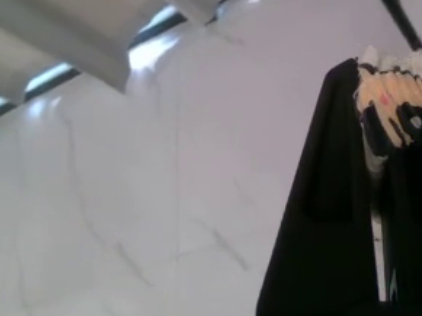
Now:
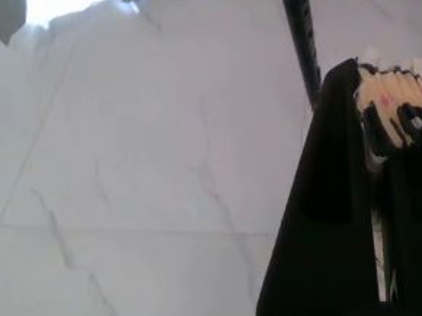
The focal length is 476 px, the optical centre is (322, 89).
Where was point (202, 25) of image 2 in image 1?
[276, 22]
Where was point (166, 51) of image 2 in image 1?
[254, 58]
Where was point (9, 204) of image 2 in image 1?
[178, 234]
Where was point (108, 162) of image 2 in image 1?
[243, 169]
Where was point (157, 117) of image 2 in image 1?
[269, 115]
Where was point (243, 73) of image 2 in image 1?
[329, 47]
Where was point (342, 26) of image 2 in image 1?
out of view
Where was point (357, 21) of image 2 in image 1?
out of view
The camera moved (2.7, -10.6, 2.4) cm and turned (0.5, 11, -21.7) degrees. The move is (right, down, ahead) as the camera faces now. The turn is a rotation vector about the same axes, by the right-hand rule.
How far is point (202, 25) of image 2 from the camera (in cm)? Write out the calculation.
Same point in image 1: (276, 22)
Lens distortion: small
With the camera's turn undone = (276, 22) rotated by (-0.5, -11, 21.7) degrees = (212, -6)
Disparity in y = -6 - 25 = -31 px
Pixels from centre = -6 - 89 = -95 px
Depth = (focal length * move down - pixels from centre * move ahead) / disparity = (476 * (-10.6) - (-95) * 2.4) / (-31) = (-5045.6 - (-228)) / (-31) = -4817.6 / (-31) = 155.4 cm
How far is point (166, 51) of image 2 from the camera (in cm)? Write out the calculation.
Same point in image 1: (254, 58)
Lens distortion: small
With the camera's turn undone = (254, 58) rotated by (-0.5, -11, 21.7) degrees = (176, 19)
Disparity in y = 19 - 51 = -32 px
Pixels from centre = 19 - 89 = -70 px
Depth = (focal length * move down - pixels from centre * move ahead) / disparity = (476 * (-10.6) - (-70) * 2.4) / (-32) = (-5045.6 - (-168)) / (-32) = -4877.6 / (-32) = 152.4 cm
